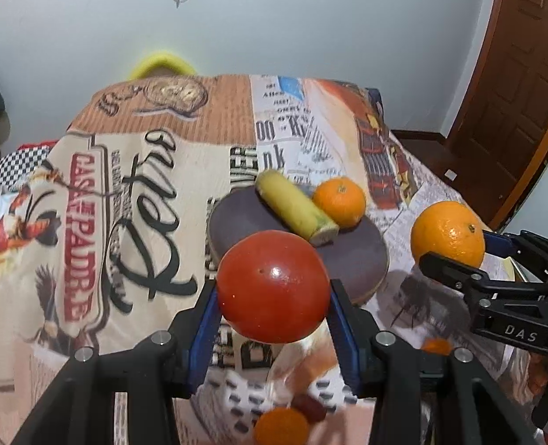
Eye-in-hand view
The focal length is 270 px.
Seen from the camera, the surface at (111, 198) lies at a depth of 0.296 metres.
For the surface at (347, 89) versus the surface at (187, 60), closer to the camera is the surface at (347, 89).
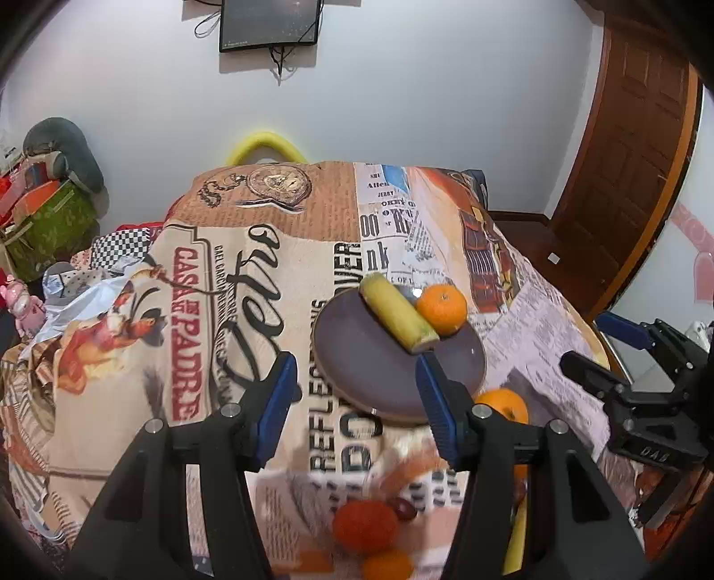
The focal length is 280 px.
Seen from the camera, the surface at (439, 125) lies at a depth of 1.205 metres.
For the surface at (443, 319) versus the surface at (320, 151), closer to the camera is the surface at (443, 319).
